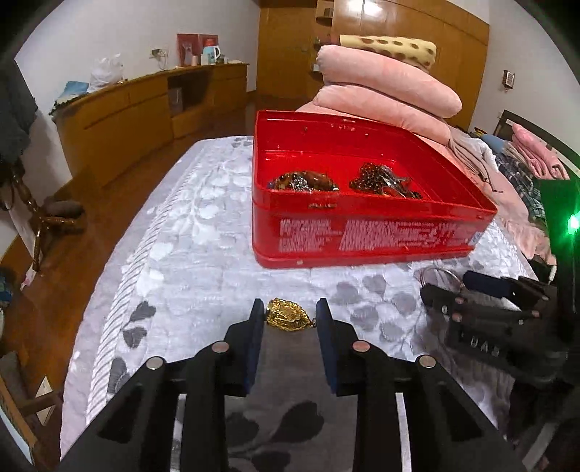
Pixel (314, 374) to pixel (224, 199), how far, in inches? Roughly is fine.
Around 7 inches, point to point.
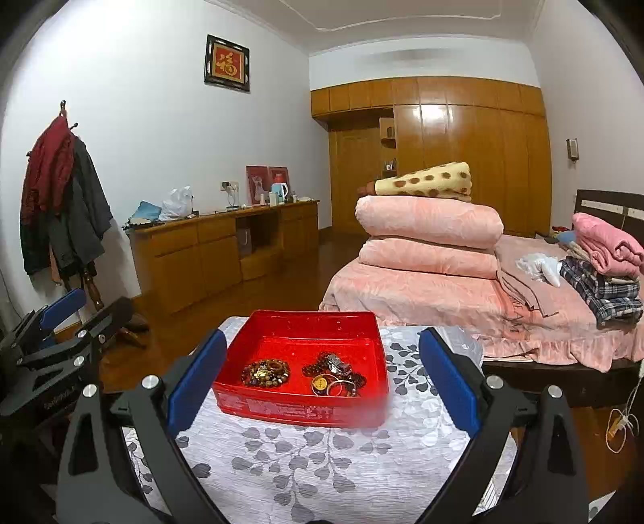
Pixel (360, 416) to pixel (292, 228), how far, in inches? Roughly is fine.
Around 96 inches, point to point.
